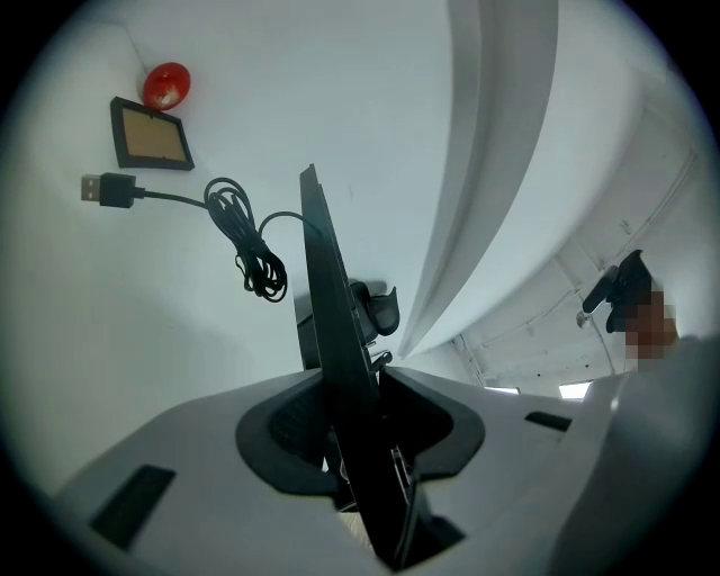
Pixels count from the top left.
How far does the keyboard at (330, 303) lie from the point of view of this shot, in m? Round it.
~0.11 meters
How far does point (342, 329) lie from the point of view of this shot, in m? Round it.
~0.10 meters
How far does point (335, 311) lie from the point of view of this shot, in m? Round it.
~0.11 meters
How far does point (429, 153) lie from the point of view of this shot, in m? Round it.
~0.34 meters
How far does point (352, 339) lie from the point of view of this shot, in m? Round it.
~0.10 meters
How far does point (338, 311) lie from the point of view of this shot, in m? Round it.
~0.10 meters
